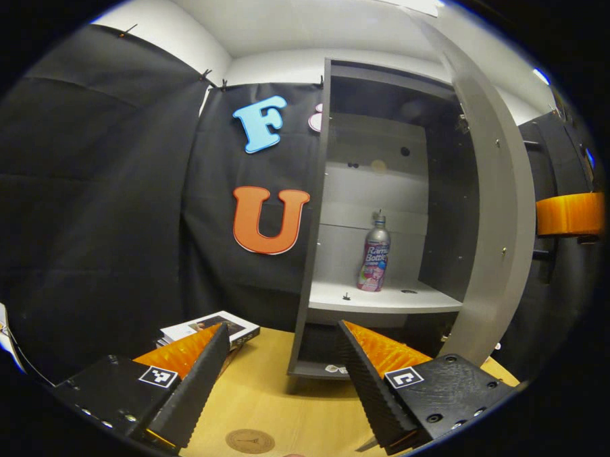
As the crow flies, the white shelf at (379, 300) to point (419, 302) is nine centimetres.
Of the pair the white shelf at (379, 300) and point (230, 364), the one farther out is point (230, 364).
Of point (296, 389) and point (224, 249), nearest the camera position is point (296, 389).
